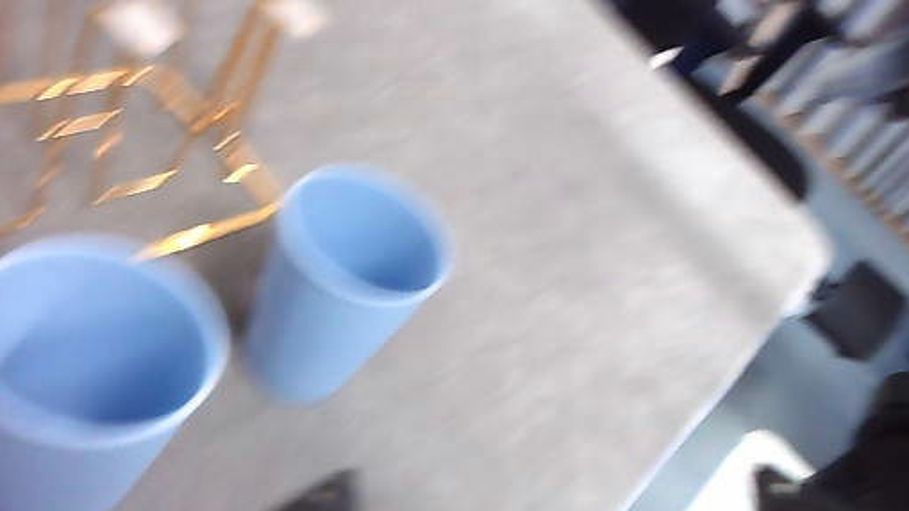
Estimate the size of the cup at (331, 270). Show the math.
Actual span ~ 12.3 cm
Edge pixels: (247, 356), (409, 193)
Span in pixels = sqrt((409 - 247)**2 + (356 - 193)**2) = 230 px
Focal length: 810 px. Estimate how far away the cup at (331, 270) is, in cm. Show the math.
Depth = focal length * actual span / span in pixels = 810 * 12.3 / 230 = 43.3 cm
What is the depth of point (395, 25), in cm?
71.4
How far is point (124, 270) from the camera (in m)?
0.312
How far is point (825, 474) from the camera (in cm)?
58.3
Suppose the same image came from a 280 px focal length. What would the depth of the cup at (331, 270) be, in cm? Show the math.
Depth = focal length * actual span / span in pixels = 280 * 12.3 / 230 = 15.0 cm
